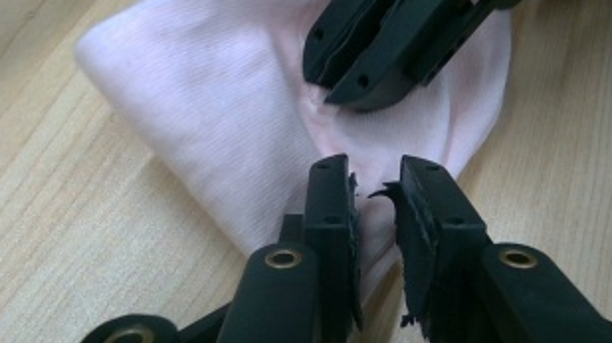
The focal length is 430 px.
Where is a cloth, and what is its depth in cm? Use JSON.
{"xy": [189, 60], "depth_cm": 9.0}
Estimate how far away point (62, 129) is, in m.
0.121
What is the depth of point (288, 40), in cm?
11.3
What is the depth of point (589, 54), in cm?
15.9
